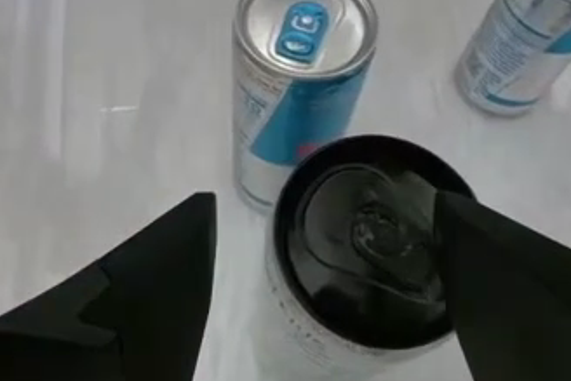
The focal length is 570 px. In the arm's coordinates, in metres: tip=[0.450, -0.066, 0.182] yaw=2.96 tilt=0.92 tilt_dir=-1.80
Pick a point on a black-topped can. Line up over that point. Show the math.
Black-topped can: pixel (366, 254)
Spot straight below the gripper: (305, 261)
Offset right in the picture ~ 0.014 m
Offset up in the picture ~ 0.002 m
Picture right, in the arm's axes = (cos(yaw), sin(yaw)) = (cos(2.96), sin(2.96)) = (-0.984, 0.181)
Picture up, in the arm's axes = (-sin(yaw), cos(yaw)) = (-0.181, -0.984)
Move = offset right * picture right + offset up * picture up = 0.014 * (-0.984, 0.181) + 0.002 * (-0.181, -0.984) = (-0.014, 0.001) m
Goal = tip + move = (0.450, -0.066) + (-0.014, 0.001) = (0.436, -0.065) m
Length of the move = sqrt((-0.014)**2 + 0.001**2) = 0.014 m
Lined up before the move (within 0.02 m)? 0.014 < 0.02, so yes
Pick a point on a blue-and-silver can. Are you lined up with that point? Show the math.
Blue-and-silver can: pixel (296, 77)
Spot straight below the gripper: (305, 261)
Offset right in the picture ~ 0.001 m
Offset up in the picture ~ 0.070 m
Picture right, in the arm's axes = (cos(yaw), sin(yaw)) = (cos(2.96), sin(2.96)) = (-0.984, 0.181)
Picture up, in the arm's axes = (-sin(yaw), cos(yaw)) = (-0.181, -0.984)
Move = offset right * picture right + offset up * picture up = 0.001 * (-0.984, 0.181) + 0.070 * (-0.181, -0.984) = (-0.014, -0.069) m
Goal = tip + move = (0.450, -0.066) + (-0.014, -0.069) = (0.436, -0.135) m
Length of the move = sqrt((-0.014)**2 + (-0.069)**2) = 0.070 m
Lined up (within 0.02 m)? 0.070 >= 0.02, so no
